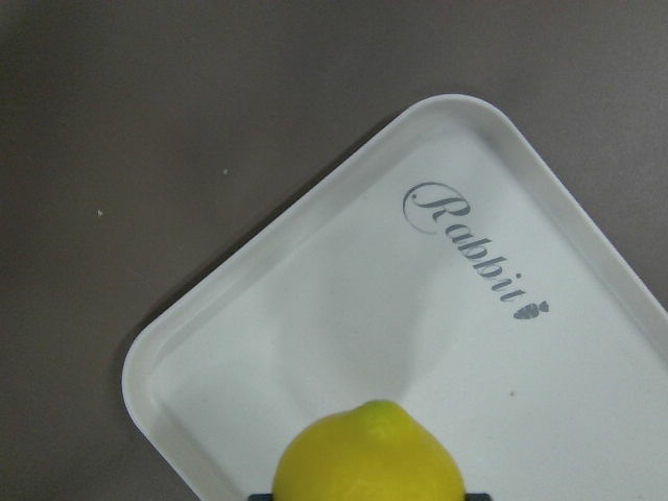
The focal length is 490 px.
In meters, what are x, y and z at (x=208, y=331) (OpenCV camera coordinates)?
(-0.061, 0.037, 0.233)

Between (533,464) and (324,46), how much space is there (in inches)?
8.93

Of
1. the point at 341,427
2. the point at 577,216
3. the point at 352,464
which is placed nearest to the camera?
the point at 352,464

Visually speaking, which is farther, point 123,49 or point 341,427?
point 123,49

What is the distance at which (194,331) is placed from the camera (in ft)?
0.764

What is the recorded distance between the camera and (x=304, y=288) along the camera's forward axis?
0.764 feet

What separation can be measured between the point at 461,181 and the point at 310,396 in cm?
12.6

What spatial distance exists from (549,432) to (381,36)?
20.8 centimetres

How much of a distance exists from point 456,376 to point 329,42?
0.563ft

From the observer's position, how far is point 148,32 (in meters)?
0.230

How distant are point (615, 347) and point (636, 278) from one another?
3.7cm

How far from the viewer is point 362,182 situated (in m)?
0.229

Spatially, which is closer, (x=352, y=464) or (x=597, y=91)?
(x=352, y=464)

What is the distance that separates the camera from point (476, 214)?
232 mm

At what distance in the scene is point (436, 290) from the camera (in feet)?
0.766

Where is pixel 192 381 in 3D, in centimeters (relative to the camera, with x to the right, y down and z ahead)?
(-6.8, 6.2, 23.4)

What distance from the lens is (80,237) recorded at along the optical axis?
23.3 cm

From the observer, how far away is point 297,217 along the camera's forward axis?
0.733 ft

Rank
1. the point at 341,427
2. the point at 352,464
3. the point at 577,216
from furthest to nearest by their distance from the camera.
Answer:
the point at 577,216 → the point at 341,427 → the point at 352,464

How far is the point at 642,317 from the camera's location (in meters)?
0.232

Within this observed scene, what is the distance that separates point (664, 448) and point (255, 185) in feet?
0.783

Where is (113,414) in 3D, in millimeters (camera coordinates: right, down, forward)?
(-107, 78, 235)
